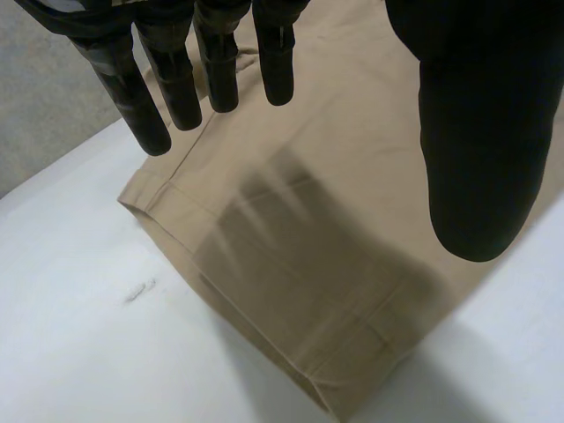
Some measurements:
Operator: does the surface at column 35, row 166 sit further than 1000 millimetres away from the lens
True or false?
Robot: False
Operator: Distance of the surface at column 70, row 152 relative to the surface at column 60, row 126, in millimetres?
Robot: approx 51 millimetres
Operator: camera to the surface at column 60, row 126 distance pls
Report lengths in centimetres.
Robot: 67.0 centimetres from the camera.
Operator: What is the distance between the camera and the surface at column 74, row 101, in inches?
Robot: 26.1 inches, roughly.
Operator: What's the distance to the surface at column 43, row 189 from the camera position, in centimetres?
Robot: 58.6 centimetres or so.
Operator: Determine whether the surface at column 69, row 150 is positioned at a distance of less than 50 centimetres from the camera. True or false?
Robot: False
